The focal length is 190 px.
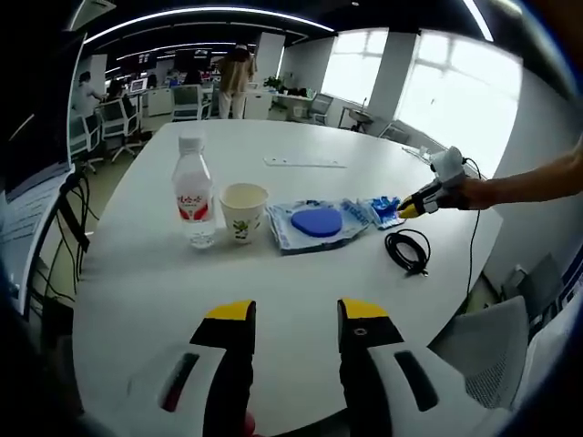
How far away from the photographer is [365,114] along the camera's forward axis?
269.8 centimetres

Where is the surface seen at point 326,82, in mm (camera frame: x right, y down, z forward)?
(698, -3203, 3734)

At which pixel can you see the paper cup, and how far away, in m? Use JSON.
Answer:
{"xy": [242, 210], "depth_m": 0.254}

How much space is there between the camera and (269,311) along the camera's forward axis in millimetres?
225

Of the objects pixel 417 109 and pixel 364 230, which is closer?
pixel 364 230

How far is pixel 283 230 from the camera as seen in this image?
333mm

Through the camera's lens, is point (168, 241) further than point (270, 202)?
No

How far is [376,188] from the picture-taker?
0.571 meters

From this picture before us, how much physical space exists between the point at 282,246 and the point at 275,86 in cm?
368.2

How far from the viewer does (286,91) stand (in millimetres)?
2987

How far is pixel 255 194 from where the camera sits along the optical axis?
0.300 m

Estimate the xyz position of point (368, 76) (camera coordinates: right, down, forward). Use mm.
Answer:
(1324, -2622, 2692)

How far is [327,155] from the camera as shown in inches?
27.79

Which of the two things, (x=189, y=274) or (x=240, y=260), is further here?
(x=240, y=260)

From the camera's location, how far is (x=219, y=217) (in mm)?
340

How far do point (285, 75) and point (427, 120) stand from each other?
4.688m

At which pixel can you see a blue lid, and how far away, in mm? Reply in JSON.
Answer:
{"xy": [316, 220], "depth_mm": 368}

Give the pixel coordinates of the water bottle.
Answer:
(194, 195)

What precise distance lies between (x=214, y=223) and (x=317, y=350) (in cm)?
22.5

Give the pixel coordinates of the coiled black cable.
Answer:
[407, 248]

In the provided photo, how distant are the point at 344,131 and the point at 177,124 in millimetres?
1030
